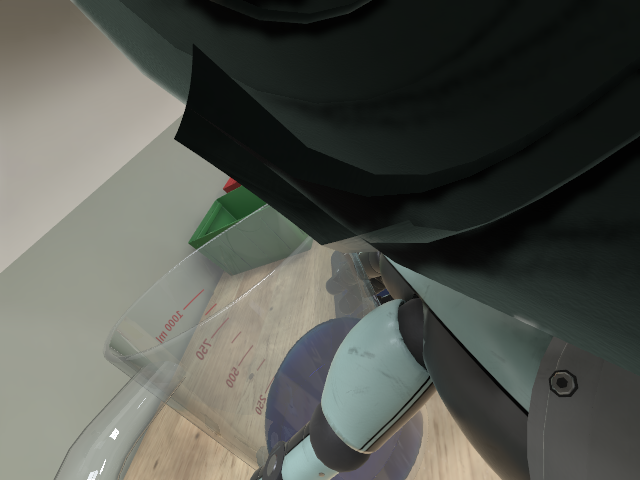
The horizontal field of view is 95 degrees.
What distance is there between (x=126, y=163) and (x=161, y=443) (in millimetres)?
510

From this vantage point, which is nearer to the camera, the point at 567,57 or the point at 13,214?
the point at 567,57

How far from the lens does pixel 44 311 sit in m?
0.423

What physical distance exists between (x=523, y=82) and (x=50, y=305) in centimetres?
58.9

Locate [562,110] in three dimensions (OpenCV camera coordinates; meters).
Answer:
(0.050, -0.027, 0.060)

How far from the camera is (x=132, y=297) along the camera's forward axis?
52.7cm

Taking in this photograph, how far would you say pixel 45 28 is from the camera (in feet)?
1.757

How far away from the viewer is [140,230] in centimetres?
57.5

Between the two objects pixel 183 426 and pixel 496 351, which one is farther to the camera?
pixel 183 426

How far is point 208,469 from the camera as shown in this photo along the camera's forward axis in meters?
0.369

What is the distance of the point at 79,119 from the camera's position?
0.539 m

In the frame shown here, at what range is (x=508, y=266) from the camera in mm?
32

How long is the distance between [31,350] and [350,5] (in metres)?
0.559

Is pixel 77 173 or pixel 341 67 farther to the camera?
pixel 77 173

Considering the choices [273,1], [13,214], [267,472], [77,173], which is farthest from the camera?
[77,173]

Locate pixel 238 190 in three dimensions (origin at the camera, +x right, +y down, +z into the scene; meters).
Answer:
(-0.188, -0.114, 0.673)

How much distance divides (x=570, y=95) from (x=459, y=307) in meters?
0.051

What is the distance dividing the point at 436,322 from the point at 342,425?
0.146 ft

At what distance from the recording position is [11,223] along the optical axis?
420 mm

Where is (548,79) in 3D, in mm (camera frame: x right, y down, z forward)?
(50, -35, 64)

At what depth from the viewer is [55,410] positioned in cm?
40.3

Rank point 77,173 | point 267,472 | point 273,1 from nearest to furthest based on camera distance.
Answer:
1. point 273,1
2. point 267,472
3. point 77,173

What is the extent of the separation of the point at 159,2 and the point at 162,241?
0.637 meters
